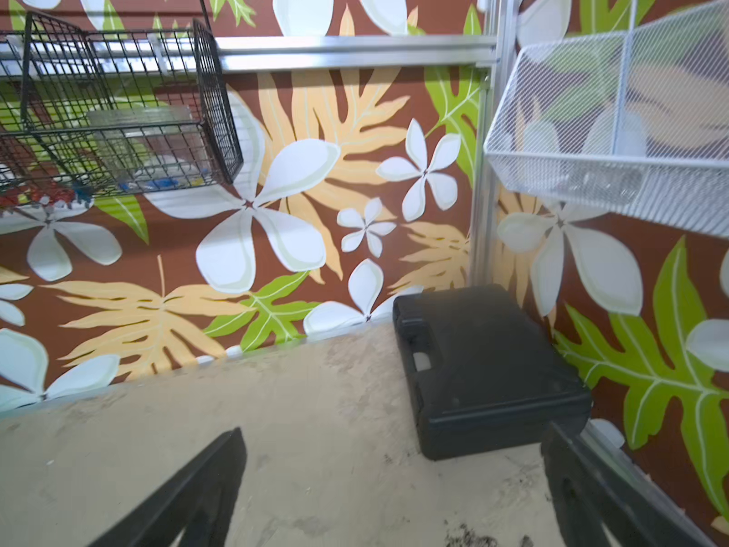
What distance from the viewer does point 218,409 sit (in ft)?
1.388

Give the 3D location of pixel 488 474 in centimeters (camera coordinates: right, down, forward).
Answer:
(13.1, 19.5, 31.1)

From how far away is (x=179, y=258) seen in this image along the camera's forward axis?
0.467 meters

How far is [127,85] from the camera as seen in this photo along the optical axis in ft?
1.203

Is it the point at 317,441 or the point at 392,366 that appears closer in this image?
the point at 317,441

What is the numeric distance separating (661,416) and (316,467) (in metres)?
0.371

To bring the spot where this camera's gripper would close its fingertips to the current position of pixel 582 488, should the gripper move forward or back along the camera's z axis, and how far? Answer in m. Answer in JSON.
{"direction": "back", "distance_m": 0.022}

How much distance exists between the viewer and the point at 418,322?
17.11 inches

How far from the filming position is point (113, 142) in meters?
0.273

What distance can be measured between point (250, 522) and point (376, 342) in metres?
0.265

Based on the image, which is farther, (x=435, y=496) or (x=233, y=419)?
(x=233, y=419)

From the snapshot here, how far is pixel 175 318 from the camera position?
1.642 ft

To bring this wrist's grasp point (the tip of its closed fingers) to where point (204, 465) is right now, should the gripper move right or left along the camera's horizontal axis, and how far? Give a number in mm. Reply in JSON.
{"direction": "left", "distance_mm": 48}

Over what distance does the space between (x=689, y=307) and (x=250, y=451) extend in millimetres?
469

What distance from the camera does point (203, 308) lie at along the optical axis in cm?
50.4

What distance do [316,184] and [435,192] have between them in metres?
0.198

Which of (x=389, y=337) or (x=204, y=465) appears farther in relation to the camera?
(x=389, y=337)

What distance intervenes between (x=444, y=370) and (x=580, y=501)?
0.929ft

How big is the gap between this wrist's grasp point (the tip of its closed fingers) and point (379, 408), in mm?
321

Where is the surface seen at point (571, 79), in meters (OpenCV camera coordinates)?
(0.190, -0.166, 0.264)

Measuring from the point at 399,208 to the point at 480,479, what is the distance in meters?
0.367

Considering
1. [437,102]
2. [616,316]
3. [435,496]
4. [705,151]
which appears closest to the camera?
[705,151]

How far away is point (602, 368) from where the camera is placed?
0.359 metres

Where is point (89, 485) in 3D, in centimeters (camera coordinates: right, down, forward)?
(-29.2, 21.2, 35.7)

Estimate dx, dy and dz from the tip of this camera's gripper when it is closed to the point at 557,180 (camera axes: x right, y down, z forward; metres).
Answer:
(0.154, -0.123, 0.150)

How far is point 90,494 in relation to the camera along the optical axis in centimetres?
34.9

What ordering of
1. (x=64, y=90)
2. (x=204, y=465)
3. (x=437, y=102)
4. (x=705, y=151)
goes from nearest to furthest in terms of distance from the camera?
1. (x=204, y=465)
2. (x=705, y=151)
3. (x=64, y=90)
4. (x=437, y=102)
